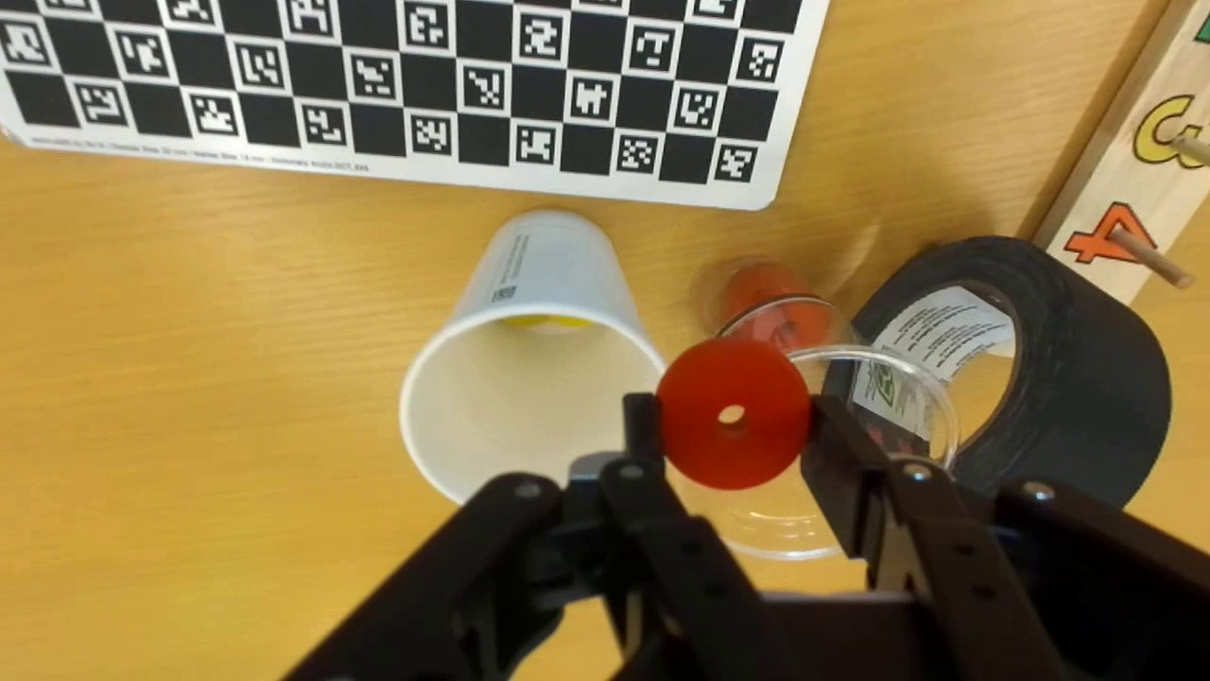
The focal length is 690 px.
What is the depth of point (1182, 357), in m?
0.350
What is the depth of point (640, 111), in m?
0.264
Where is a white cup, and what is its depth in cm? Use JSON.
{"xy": [523, 375], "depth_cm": 29.9}
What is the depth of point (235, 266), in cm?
30.3
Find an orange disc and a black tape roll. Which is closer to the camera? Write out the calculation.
Orange disc: at (733, 393), depth ≈ 15.8 cm
Black tape roll: at (1073, 431), depth ≈ 22.3 cm
Compare the depths: 15.8 < 22.3
Closer: orange disc
